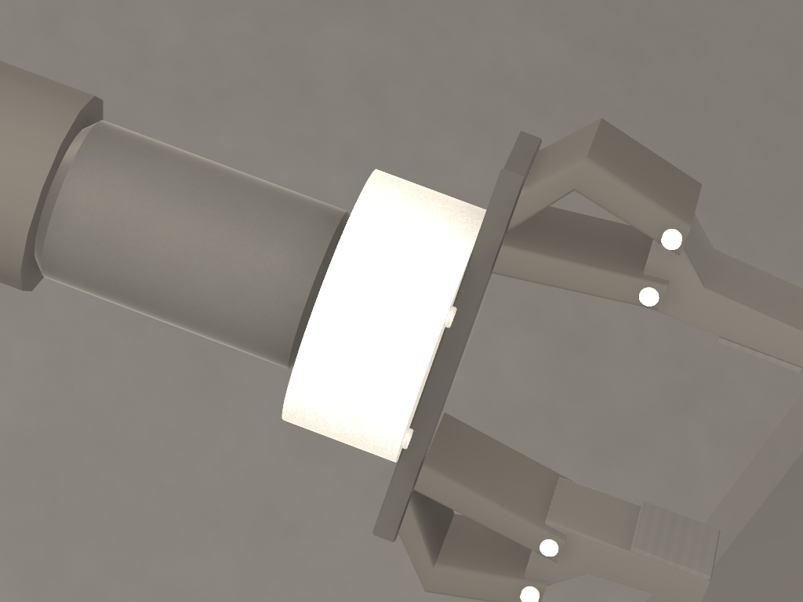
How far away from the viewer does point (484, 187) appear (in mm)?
2043

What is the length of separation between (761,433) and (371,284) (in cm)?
145.4

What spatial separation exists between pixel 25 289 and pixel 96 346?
50.39 inches

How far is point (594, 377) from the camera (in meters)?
1.965

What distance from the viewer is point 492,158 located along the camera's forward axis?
6.766 ft

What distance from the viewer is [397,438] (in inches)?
22.36

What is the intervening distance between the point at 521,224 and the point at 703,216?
153.5 centimetres

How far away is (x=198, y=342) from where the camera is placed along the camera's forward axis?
1887 millimetres

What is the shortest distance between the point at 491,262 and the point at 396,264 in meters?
0.022

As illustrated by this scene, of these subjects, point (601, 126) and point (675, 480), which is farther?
point (675, 480)

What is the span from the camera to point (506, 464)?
0.604m

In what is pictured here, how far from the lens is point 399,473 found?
0.592 m

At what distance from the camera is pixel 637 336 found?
6.556ft

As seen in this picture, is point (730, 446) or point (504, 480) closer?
point (504, 480)

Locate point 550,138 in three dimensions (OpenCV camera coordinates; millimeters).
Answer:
(127, -138, 2091)

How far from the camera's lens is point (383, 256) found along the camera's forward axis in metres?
0.559

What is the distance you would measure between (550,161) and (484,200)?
1.477 meters

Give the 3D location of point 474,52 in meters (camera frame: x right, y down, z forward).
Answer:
(0.063, -0.214, 2.122)

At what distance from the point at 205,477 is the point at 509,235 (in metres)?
1.279

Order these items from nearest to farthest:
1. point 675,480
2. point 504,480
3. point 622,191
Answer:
point 622,191 < point 504,480 < point 675,480

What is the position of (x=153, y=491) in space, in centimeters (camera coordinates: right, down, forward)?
(-18.2, 13.9, 180.6)

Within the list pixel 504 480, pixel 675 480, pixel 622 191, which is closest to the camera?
pixel 622 191

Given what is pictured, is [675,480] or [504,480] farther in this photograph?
[675,480]
